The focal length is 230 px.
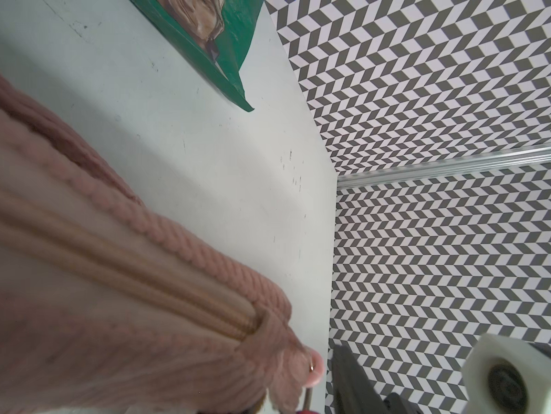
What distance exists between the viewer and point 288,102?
1.600 feet

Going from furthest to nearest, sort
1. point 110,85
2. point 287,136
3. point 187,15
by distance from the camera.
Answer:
point 287,136 → point 187,15 → point 110,85

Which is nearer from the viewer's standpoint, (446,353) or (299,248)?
(299,248)

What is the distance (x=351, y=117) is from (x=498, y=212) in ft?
1.489

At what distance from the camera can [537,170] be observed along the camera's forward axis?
2.019ft

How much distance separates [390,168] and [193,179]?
2.351ft

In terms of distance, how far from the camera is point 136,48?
185mm

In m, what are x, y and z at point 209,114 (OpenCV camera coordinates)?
(-0.076, -0.099, 0.266)

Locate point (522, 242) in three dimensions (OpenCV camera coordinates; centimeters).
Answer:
(61.2, 8.1, 59.1)

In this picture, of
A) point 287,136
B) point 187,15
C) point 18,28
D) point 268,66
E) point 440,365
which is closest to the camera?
point 18,28

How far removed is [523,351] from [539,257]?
70.4 cm

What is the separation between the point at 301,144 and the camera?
0.547m

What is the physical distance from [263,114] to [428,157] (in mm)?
583

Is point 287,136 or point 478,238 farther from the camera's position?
point 478,238

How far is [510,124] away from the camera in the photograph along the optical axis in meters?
0.589

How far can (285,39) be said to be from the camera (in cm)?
44.0

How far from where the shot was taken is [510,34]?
16.57 inches

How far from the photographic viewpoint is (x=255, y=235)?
33.8 cm

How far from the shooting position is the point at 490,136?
0.628 meters

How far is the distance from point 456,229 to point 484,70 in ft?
1.208

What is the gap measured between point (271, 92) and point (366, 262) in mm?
548

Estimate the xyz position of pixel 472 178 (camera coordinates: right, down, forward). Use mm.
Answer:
(550, -74, 670)

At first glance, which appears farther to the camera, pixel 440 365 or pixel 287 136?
pixel 440 365
